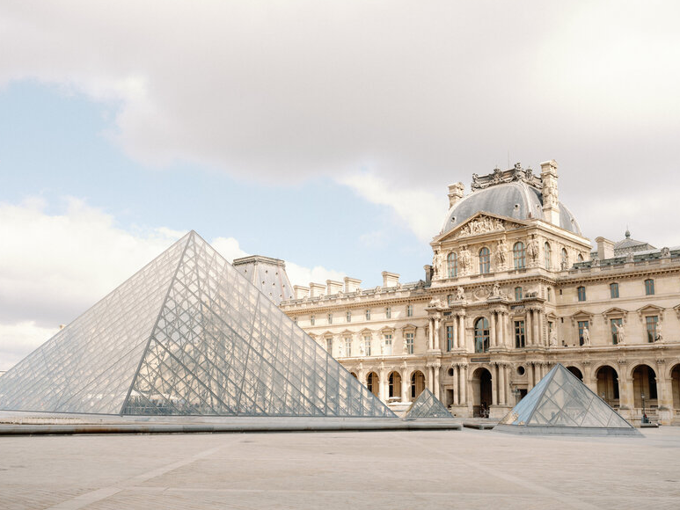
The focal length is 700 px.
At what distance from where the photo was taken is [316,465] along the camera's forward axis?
42.8 feet

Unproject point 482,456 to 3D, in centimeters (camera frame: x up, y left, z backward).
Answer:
(-455, -321, -1570)

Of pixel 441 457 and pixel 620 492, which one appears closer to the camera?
pixel 620 492

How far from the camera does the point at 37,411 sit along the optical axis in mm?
29905

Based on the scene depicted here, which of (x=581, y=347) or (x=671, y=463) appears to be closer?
(x=671, y=463)

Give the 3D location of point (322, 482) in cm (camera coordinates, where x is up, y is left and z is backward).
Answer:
(-345, 27, -1054)

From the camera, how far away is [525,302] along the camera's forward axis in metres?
53.2

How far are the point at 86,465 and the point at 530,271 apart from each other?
46.0 metres

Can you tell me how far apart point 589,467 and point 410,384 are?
1959 inches

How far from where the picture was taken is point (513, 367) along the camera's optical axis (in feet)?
177

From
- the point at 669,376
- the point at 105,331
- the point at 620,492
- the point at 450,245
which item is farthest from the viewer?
the point at 450,245

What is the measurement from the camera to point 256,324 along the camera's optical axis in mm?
32496

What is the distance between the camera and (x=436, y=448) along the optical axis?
18.0 metres

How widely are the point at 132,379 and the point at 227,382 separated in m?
3.82

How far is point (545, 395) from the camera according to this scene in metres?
27.4

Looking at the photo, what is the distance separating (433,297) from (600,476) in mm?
48863

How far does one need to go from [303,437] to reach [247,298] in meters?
13.0

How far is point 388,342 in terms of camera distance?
66019 mm

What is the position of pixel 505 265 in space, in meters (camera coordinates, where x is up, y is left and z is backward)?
(-0.89, -13.25, -55.78)

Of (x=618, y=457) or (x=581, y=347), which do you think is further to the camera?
(x=581, y=347)

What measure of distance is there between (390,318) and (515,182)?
17.3 m

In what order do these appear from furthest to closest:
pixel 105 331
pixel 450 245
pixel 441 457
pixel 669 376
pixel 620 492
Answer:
pixel 450 245 > pixel 669 376 > pixel 105 331 > pixel 441 457 > pixel 620 492

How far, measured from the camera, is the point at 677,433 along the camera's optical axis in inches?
1202
